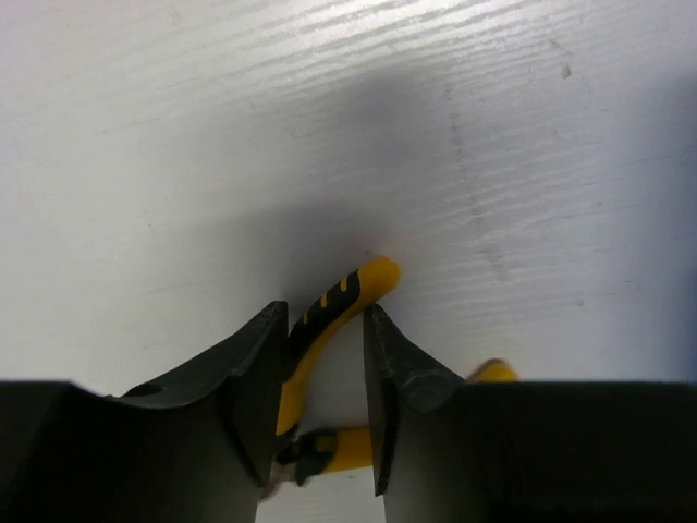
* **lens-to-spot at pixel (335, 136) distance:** 5.0 inches
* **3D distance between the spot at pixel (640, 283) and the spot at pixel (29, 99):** 7.9 inches
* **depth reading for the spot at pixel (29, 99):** 5.1 inches
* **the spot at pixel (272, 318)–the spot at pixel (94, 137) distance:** 3.2 inches
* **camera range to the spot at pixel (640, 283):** 5.3 inches
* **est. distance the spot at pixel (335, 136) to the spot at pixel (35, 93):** 3.7 inches
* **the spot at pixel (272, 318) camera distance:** 5.1 inches
